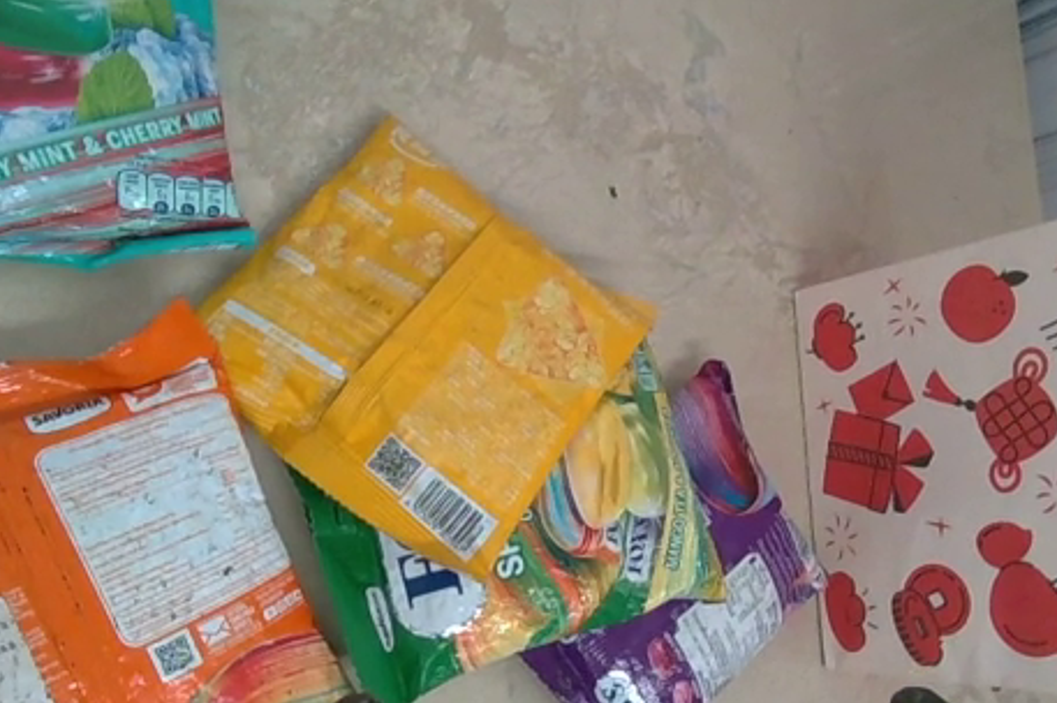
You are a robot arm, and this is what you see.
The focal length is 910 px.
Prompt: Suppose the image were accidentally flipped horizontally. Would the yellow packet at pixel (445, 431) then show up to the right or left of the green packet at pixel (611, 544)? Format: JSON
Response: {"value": "right"}

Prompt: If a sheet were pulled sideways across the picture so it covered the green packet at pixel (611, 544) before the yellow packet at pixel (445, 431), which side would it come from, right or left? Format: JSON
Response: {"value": "right"}

